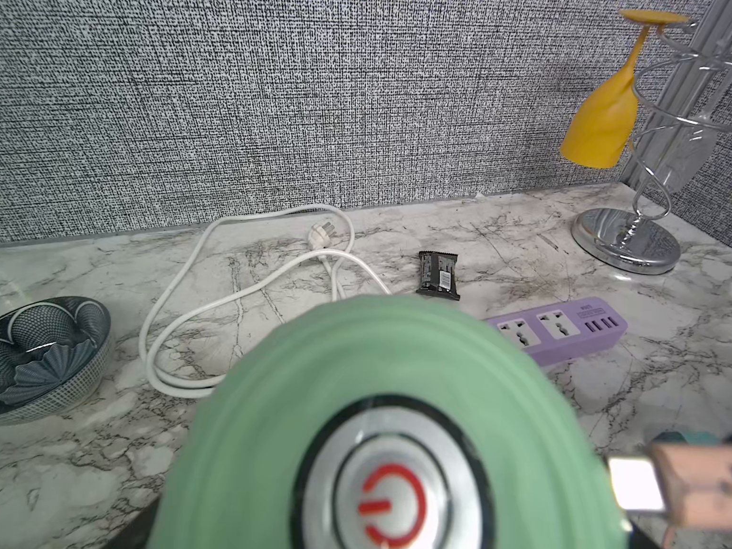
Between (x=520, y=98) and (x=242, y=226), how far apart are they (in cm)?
50.0

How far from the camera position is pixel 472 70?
0.497 metres

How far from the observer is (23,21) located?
1.181 feet

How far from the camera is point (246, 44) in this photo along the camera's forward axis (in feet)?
1.366

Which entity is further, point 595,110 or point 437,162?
point 437,162

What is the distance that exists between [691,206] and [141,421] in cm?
89.0

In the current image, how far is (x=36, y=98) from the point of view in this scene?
1.310 ft

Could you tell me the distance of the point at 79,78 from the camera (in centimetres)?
39.7

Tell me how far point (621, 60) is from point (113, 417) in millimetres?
842

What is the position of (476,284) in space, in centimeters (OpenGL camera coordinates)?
(14.6, -1.2, -41.7)

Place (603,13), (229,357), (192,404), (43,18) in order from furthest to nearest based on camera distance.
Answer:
(603,13) → (43,18) → (229,357) → (192,404)

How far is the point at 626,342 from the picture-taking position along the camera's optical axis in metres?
0.353

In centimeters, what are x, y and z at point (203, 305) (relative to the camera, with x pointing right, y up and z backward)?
(-18.9, -3.4, -37.7)

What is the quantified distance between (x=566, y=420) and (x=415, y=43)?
0.523 m

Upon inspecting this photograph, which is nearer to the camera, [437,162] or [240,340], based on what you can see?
[240,340]

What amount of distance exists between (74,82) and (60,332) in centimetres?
29.0

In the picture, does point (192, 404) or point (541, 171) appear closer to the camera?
point (192, 404)

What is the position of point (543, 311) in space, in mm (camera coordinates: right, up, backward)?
(194, -38, -344)

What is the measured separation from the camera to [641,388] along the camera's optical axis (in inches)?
12.31

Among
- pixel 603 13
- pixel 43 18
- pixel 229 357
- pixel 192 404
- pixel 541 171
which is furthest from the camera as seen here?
pixel 541 171

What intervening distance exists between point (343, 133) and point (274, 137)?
0.347ft

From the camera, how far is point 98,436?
0.272 meters

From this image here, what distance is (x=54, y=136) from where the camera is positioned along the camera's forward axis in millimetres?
423
